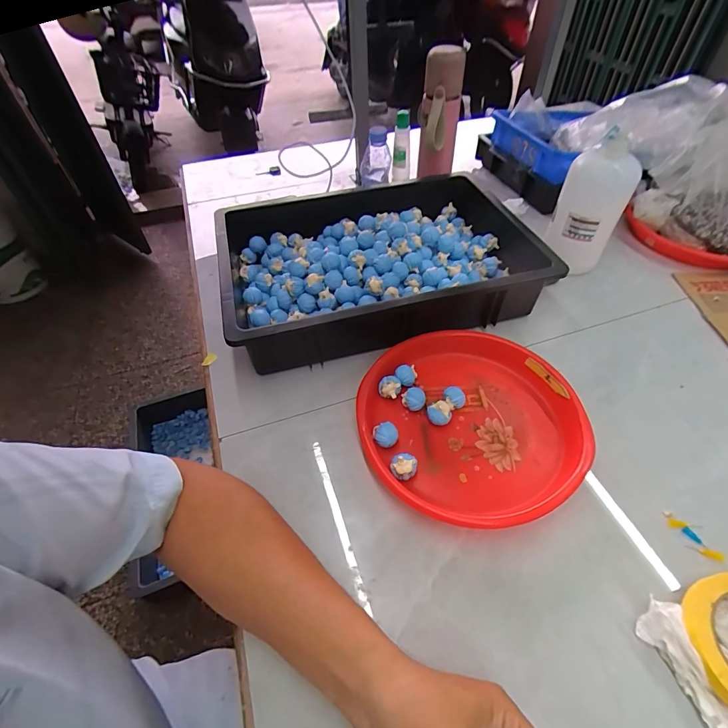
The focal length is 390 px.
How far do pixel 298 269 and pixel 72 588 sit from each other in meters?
0.42

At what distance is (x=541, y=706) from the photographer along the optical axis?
0.31 meters

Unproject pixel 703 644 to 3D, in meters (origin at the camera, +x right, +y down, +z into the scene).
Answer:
(0.266, 0.220, 0.306)

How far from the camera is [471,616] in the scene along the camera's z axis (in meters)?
0.35

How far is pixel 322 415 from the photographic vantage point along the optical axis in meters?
0.49

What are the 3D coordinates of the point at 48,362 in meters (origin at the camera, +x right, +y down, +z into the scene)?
(-1.254, -0.007, 1.553)

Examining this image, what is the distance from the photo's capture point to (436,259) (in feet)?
1.98

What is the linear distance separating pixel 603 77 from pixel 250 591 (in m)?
2.60

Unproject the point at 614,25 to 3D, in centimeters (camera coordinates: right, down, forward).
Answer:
(117.8, -159.1, 183.8)

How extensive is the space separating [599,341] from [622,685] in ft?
1.31

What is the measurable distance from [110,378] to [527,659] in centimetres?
155.1

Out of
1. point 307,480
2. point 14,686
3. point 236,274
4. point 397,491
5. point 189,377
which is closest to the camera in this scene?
point 14,686

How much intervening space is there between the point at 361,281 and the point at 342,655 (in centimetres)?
44.0

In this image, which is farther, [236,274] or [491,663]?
[236,274]

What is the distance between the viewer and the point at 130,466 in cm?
31.5

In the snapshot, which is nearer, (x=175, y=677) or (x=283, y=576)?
(x=283, y=576)

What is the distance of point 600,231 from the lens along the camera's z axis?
0.58 metres

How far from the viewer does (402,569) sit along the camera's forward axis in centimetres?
37.0

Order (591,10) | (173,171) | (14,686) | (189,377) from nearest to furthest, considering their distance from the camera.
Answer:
(14,686) → (189,377) → (591,10) → (173,171)

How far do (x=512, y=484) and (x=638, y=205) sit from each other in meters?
0.58

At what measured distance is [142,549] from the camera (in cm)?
32.2

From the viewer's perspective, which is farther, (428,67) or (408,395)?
(428,67)

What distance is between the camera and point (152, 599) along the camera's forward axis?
3.186 ft
